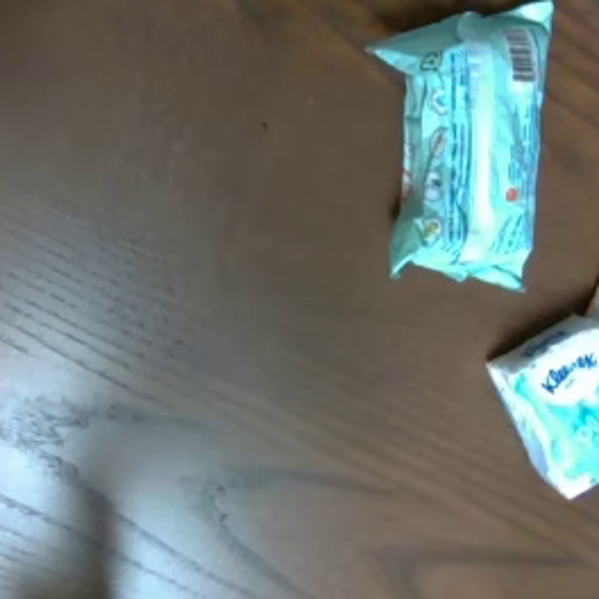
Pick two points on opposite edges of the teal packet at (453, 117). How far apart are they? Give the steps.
Real size ≈ 10.8 cm
Edge pixels: (440, 271), (463, 13)
Size in pixels = √((463 − 440)² + (271 − 13)²) = 259 px
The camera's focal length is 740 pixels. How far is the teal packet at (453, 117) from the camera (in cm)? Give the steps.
Distance from the camera = focal length × real size / size in pixels = 740 × 10.8 / 259 = 30.9 cm
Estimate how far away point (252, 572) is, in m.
0.383
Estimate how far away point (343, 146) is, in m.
0.338
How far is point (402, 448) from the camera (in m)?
0.374
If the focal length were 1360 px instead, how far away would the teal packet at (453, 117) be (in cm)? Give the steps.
Distance from the camera = focal length × real size / size in pixels = 1360 × 10.8 / 259 = 56.7 cm
